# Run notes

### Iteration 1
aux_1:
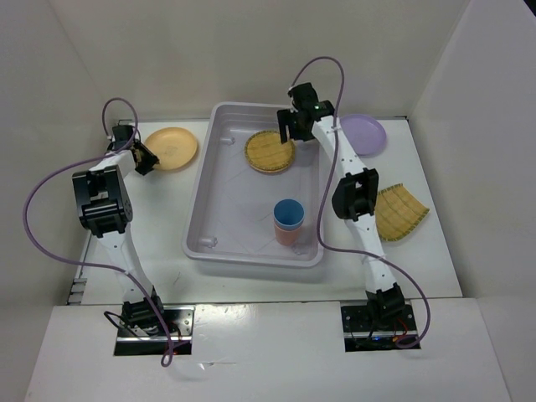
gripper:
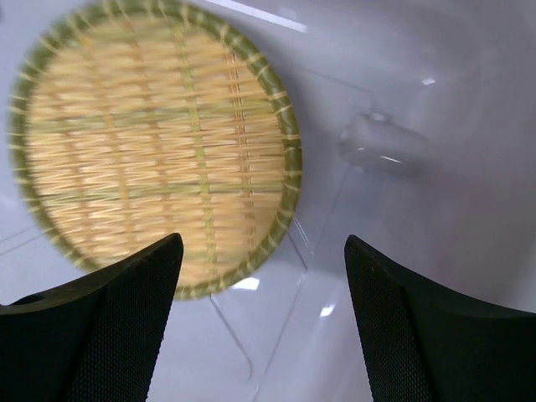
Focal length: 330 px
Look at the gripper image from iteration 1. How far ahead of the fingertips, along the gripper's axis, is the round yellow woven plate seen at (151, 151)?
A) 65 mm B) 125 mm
A)

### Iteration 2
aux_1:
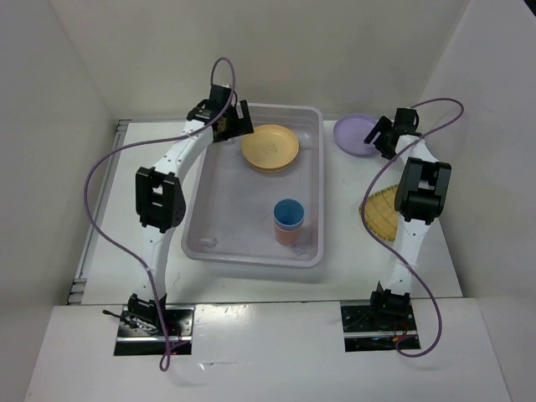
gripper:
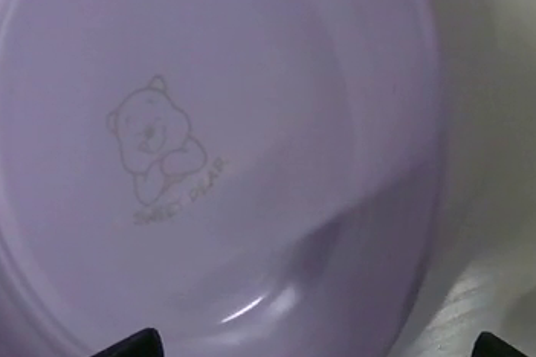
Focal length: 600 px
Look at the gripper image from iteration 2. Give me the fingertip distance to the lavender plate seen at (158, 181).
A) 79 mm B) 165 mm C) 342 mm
A)
